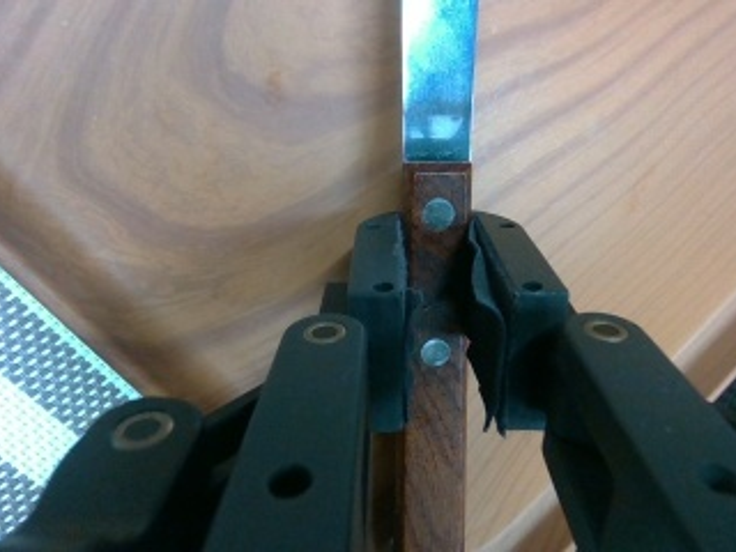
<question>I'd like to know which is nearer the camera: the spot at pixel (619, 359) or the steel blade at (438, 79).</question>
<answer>spot at pixel (619, 359)</answer>
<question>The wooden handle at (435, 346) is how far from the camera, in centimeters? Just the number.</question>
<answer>10</answer>
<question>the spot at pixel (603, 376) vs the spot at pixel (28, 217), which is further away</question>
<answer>spot at pixel (28, 217)</answer>
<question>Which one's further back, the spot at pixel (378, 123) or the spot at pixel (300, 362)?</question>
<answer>spot at pixel (378, 123)</answer>
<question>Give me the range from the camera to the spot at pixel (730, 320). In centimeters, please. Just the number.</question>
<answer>15</answer>
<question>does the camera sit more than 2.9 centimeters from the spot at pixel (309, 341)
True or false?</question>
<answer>true</answer>
